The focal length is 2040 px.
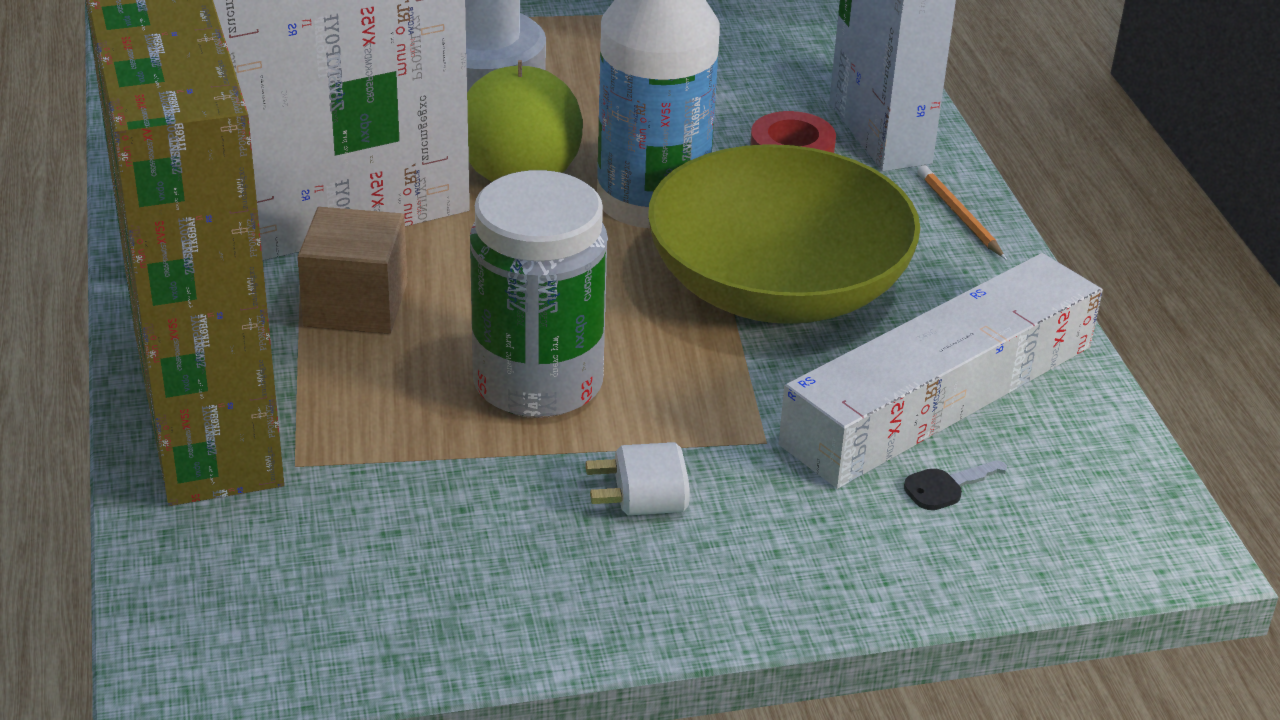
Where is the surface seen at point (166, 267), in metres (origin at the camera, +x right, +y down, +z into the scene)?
(-0.214, -0.042, 0.923)

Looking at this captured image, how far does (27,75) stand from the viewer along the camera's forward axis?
286.6cm

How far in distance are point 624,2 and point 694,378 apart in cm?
22.0

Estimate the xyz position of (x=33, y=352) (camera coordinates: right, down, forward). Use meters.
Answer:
(-0.703, -0.009, 2.367)

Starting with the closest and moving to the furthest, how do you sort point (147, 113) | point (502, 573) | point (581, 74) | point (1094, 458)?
point (147, 113) < point (502, 573) < point (1094, 458) < point (581, 74)

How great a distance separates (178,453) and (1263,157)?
6.181ft

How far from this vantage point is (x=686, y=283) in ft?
3.672

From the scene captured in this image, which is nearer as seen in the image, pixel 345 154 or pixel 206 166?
pixel 206 166

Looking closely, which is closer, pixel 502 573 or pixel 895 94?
pixel 502 573

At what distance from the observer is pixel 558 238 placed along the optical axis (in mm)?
1000

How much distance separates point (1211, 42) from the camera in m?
2.655

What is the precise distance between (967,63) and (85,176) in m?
1.258

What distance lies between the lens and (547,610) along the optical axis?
0.958m

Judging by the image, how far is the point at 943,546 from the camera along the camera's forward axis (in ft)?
3.288

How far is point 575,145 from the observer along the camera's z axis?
4.009 feet

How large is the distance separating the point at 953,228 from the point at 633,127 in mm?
206

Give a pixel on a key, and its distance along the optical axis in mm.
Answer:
(945, 485), 1033 mm

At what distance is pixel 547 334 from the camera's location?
1030 mm

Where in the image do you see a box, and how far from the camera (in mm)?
(189, 243), 919 mm
